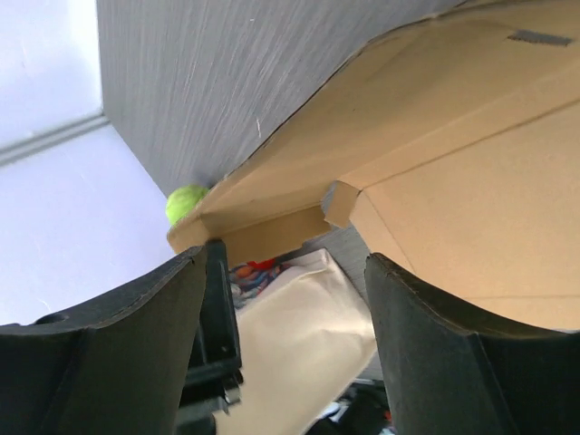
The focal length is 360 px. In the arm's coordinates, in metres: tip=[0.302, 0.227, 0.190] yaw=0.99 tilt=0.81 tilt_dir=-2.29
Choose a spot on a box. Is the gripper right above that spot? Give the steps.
Box: at (444, 131)
Going straight down, the gripper lands at: (468, 123)
Offset right in the picture: about -0.012 m
Offset up in the picture: about -0.010 m
Picture right, in the arm's axes = (cos(yaw), sin(yaw)) = (cos(0.99), sin(0.99)) = (0.549, 0.836)
Picture up, in the arm's axes = (-sin(yaw), cos(yaw)) = (-0.836, 0.549)
Move = offset right * picture right + offset up * picture up = -0.012 * (0.549, 0.836) + (-0.010) * (-0.836, 0.549) = (0.002, -0.016) m
New position = tip + move = (0.302, 0.227) + (0.002, -0.016) = (0.304, 0.211) m
Distance to move = sqrt(0.002^2 + (-0.016)^2) = 0.016 m
Lined up (within 0.02 m)? 0.016 < 0.02, so yes
